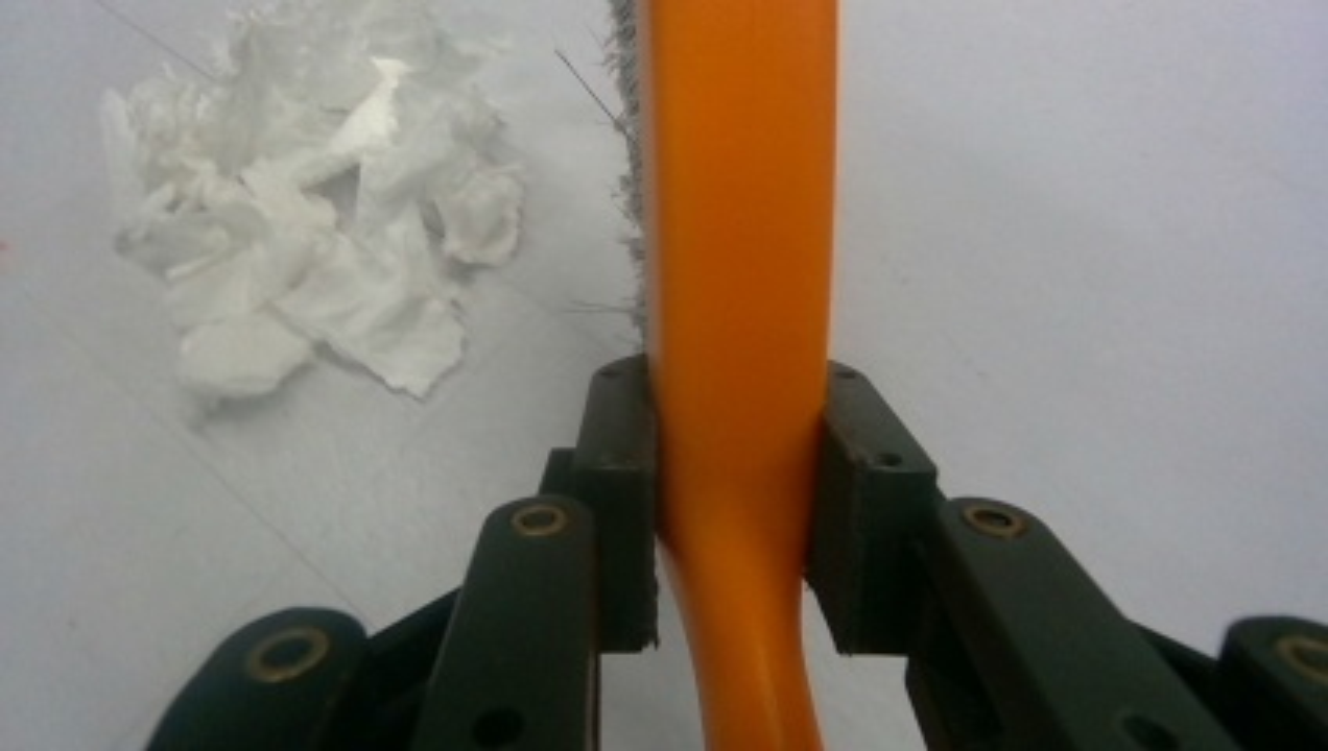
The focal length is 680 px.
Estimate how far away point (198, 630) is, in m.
0.16
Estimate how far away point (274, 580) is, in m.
0.17
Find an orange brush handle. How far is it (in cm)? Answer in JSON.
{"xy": [734, 54], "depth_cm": 7.8}
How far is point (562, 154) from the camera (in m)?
0.22
